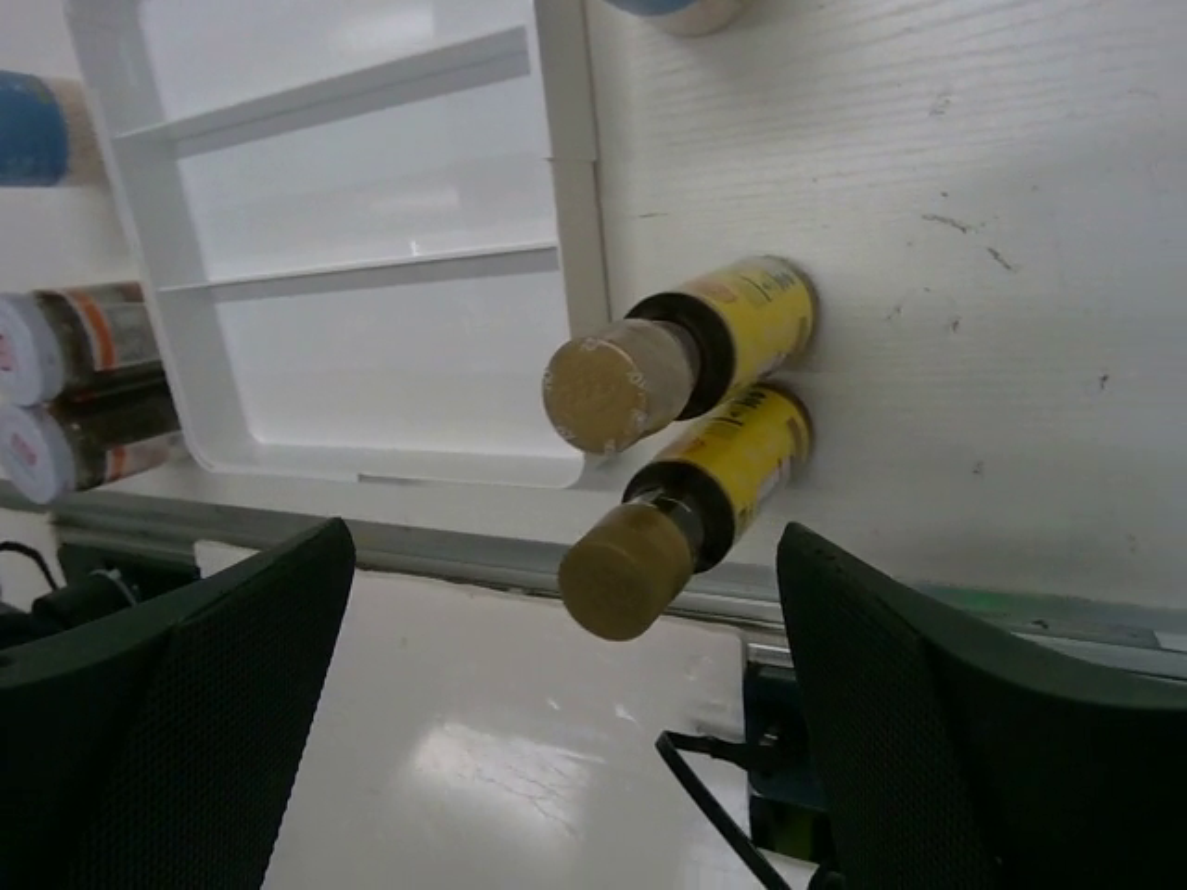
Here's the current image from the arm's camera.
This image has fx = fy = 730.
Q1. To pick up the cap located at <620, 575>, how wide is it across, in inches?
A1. Just about 1.4 in.

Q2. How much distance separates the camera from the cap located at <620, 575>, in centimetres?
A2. It's roughly 17.7 cm from the lens.

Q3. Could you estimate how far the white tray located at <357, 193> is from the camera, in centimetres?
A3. Roughly 36.2 cm from the viewpoint.

